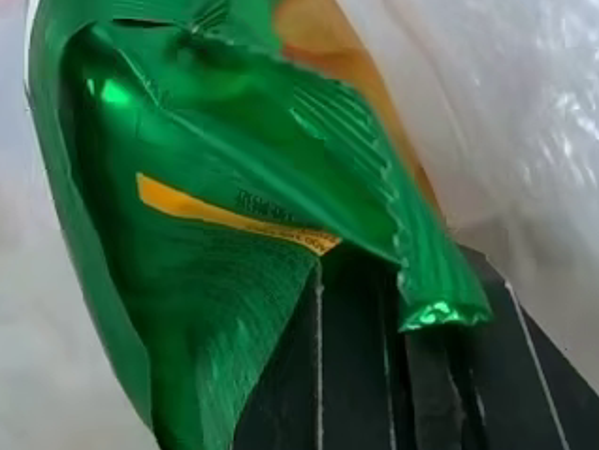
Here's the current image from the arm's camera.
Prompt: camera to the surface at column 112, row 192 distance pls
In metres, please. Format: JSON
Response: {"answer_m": 0.11}

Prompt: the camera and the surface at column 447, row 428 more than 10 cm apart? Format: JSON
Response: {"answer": false}

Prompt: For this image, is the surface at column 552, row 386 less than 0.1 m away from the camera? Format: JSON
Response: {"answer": true}

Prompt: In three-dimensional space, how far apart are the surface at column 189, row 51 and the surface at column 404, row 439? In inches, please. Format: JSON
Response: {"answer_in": 2}

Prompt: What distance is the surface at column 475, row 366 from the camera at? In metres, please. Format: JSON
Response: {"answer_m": 0.06}

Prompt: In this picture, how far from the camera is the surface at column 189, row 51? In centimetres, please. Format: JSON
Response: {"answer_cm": 9}

